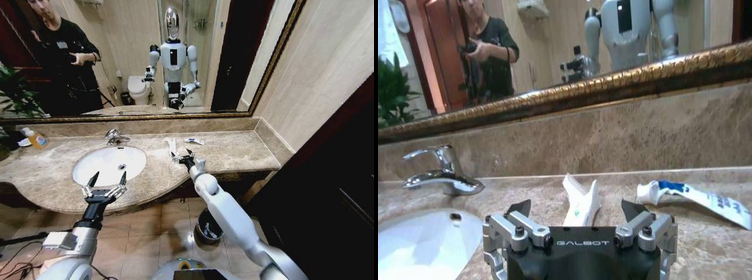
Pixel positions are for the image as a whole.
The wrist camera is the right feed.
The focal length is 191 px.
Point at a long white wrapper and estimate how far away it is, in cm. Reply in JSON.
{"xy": [580, 201], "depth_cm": 33.9}
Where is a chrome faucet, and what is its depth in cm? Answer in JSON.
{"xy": [442, 175], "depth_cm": 50.9}
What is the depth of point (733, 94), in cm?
35.1
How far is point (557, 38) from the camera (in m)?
2.761
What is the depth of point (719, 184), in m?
0.344
